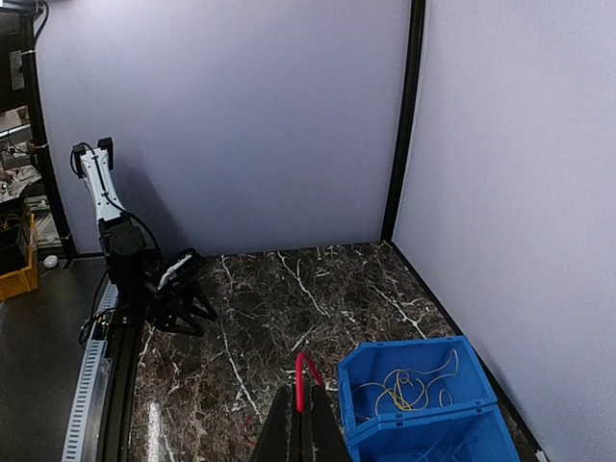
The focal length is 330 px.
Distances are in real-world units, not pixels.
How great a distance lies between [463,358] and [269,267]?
54.7 cm

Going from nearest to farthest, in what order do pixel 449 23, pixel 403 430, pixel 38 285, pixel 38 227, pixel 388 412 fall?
pixel 403 430 → pixel 388 412 → pixel 449 23 → pixel 38 285 → pixel 38 227

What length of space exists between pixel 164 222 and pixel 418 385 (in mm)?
768

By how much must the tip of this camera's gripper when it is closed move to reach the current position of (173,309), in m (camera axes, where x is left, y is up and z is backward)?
(0.204, -0.074, -0.407)

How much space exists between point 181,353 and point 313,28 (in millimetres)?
812

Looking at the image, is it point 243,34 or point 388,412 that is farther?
point 243,34

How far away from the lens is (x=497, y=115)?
1.819 feet

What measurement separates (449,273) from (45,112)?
1.130 metres

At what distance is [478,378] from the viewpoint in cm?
45.7

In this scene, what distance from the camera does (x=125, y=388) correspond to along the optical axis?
0.524 metres

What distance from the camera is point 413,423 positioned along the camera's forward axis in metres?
0.396

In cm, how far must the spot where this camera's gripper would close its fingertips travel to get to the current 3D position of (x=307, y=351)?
58.5

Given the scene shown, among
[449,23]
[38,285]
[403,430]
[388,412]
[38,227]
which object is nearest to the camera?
[403,430]

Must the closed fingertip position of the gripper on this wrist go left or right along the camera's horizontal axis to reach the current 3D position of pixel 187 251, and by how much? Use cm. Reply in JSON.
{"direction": "left", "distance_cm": 18.2}

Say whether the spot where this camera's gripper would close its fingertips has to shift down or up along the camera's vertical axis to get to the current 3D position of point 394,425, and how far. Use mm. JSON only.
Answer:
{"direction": "down", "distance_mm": 219}

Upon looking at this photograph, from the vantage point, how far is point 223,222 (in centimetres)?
93.1

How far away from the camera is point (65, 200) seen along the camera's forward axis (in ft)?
2.579

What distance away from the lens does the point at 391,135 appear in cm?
91.6

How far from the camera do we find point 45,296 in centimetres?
69.7

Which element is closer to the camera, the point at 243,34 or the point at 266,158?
the point at 243,34

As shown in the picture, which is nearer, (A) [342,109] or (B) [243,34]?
(B) [243,34]

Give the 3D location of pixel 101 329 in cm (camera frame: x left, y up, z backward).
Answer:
(45.1, -22.3, -64.0)

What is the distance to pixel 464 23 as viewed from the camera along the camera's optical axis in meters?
0.584

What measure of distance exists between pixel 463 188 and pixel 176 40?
761 millimetres

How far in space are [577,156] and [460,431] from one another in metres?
0.483

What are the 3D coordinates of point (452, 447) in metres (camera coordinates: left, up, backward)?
(-0.266, -0.372, -0.445)

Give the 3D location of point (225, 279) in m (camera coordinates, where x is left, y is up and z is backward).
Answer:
(0.189, -0.123, -0.835)
